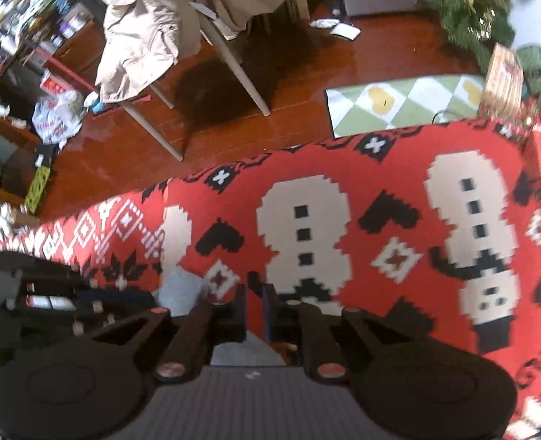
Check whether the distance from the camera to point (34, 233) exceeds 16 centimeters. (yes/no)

yes

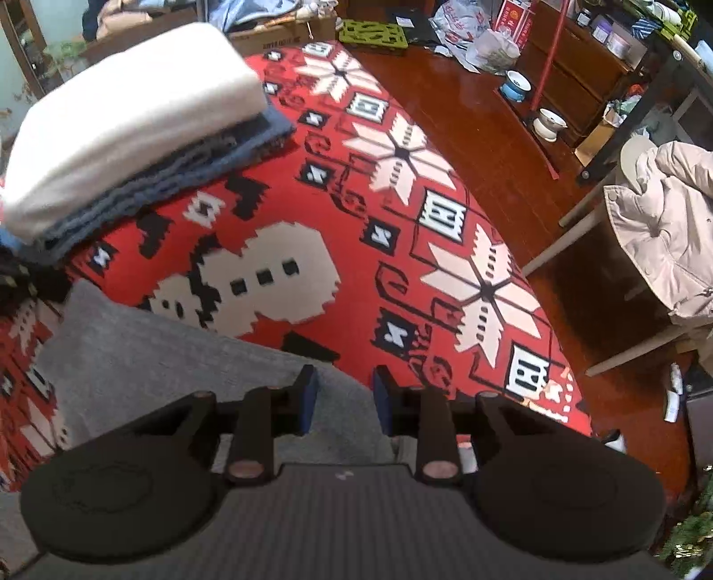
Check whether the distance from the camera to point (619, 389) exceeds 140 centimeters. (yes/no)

no

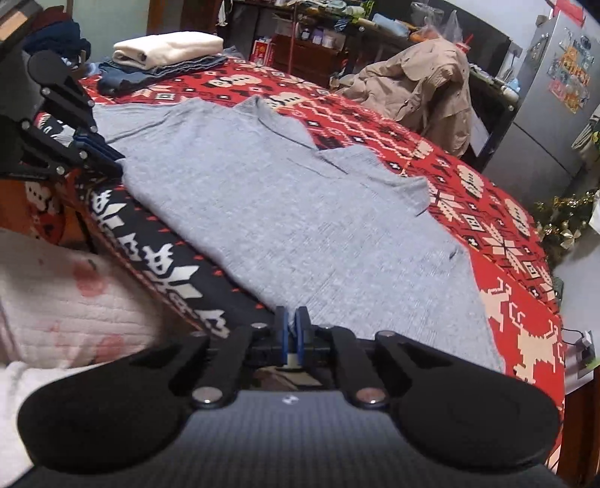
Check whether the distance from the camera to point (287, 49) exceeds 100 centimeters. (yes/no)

yes

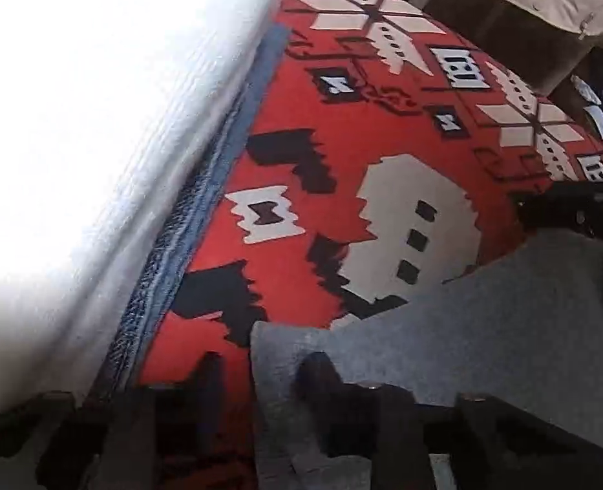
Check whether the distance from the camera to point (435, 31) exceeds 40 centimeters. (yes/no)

no

